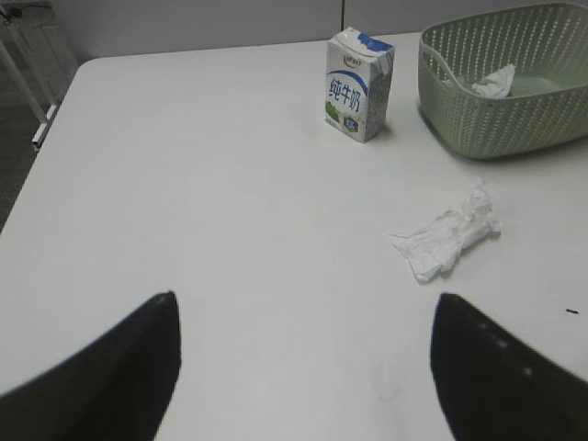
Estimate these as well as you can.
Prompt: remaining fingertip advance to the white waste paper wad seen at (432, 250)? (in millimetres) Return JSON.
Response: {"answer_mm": 250}

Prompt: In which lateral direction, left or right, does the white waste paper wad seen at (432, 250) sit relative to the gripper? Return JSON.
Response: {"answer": "right"}

